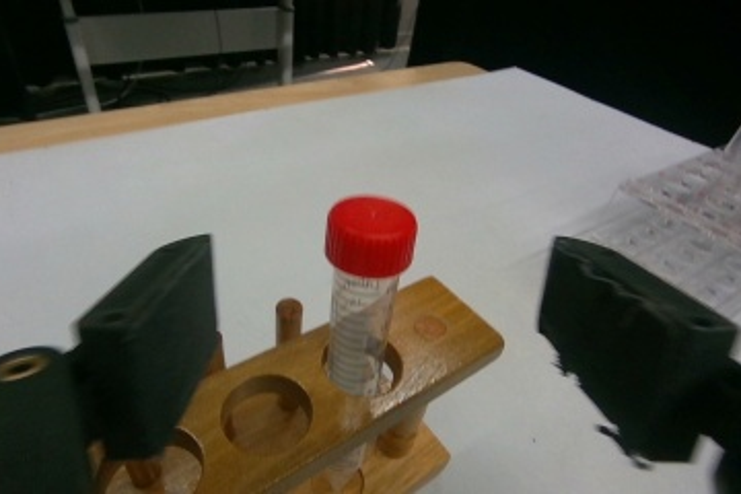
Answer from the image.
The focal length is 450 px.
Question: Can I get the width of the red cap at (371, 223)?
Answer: 1.9cm.

